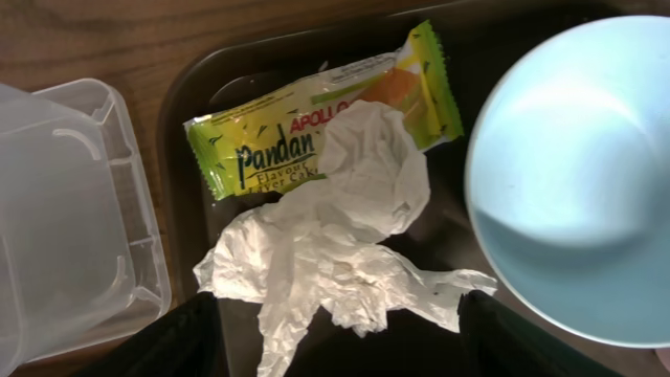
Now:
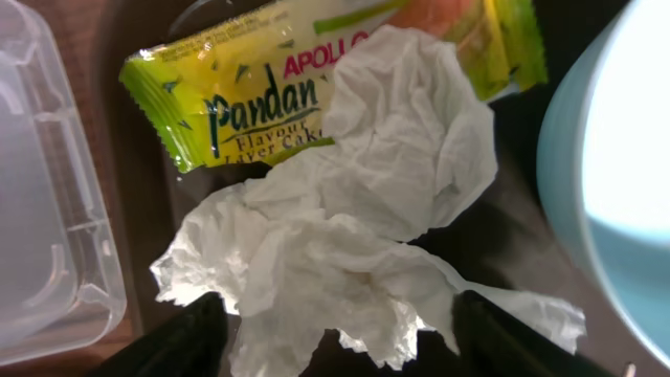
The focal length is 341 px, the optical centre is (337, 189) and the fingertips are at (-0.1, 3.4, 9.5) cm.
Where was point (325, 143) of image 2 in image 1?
[319, 178]
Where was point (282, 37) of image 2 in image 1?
[290, 107]
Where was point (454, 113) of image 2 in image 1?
[404, 157]
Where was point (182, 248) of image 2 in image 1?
[220, 252]
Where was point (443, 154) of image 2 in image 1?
[397, 184]
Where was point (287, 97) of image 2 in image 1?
[292, 146]
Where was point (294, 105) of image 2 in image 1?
[298, 151]
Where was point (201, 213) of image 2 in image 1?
[233, 227]
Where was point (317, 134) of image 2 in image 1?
[314, 171]
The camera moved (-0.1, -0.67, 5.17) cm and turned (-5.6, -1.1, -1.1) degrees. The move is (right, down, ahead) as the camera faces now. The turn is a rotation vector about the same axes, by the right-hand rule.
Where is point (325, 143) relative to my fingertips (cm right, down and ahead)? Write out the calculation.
Same point in image 1: (319, 178)
Lens distortion: small
With the camera's turn undone = (319, 178) rotated by (5.6, 1.1, 1.1) degrees = (326, 144)
Shift in x = 326 - 325 = 1 px, too small to triangulate
Depth ~ 11.3 cm
Right of the camera = (x - centre x) * depth / focal length = (325 - 337) * 11.3 / 341 = -0.4 cm
Down from the camera = (y - centre y) * depth / focal length = (143 - 189) * 11.3 / 341 = -1.5 cm
From the fingertips = (right, down, depth) - fingertips = (-0.4, -1.5, 11.3) - (-0.1, 3.4, 9.5) = (-0.3, -4.9, 1.8) cm
Between the fingers? no
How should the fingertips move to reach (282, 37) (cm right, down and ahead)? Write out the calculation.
Same point in image 1: (290, 107)
Lens distortion: small
With the camera's turn undone = (290, 107) rotated by (5.6, 1.1, 1.1) degrees = (297, 70)
Shift in y = 70 - 37 = 33 px
Pixels from centre = 70 - 189 = -119 px
Depth = (focal length * move down - pixels from centre * move ahead) / shift = (341 * (-0.67) - (-119) * 5.17) / 33 = (-228.47 - (-615.23)) / 33 = 386.76 / 33 = 11.7 cm
Right of the camera = (x - centre x) * depth / focal length = (282 - 337) * 11.7 / 341 = -1.9 cm
Down from the camera = (y - centre y) * depth / focal length = (37 - 189) * 11.7 / 341 = -5.2 cm
From the fingertips = (right, down, depth) - fingertips = (-1.9, -5.2, 11.7) - (-0.1, 3.4, 9.5) = (-1.8, -8.6, 2.2) cm
Between the fingers? no
